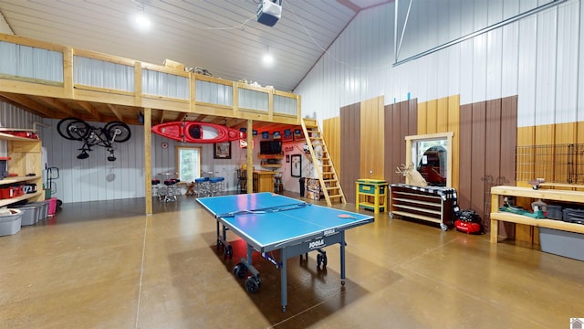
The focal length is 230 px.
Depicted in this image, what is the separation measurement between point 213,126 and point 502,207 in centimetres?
669

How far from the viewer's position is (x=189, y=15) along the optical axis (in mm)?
6039

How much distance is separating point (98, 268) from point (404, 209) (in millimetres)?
5794

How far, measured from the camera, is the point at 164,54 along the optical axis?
23.1 feet

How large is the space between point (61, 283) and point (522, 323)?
4.49 metres

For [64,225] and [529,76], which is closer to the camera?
[529,76]

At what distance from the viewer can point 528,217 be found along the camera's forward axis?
11.2 feet

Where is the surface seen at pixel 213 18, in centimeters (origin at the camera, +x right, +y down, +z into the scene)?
(-212, -396, 626)

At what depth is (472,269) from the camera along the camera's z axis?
9.40 feet

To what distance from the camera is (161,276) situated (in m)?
2.70

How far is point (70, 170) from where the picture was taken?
7289 millimetres

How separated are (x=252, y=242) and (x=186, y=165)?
331 inches

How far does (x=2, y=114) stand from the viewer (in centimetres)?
493

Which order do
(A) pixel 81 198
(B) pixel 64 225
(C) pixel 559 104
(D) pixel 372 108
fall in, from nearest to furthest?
(C) pixel 559 104 < (B) pixel 64 225 < (D) pixel 372 108 < (A) pixel 81 198

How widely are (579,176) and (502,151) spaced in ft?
3.16

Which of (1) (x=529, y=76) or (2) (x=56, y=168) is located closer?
(1) (x=529, y=76)

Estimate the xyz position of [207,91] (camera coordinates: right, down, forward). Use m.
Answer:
(-2.18, -1.87, 5.93)

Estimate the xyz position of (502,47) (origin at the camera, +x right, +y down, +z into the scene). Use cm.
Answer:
(371, -205, 406)

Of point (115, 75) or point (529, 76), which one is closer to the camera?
point (529, 76)

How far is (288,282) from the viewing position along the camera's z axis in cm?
256

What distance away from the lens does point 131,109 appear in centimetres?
603

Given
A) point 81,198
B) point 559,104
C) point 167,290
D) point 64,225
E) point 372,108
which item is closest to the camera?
point 167,290

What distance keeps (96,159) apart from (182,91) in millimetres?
4633
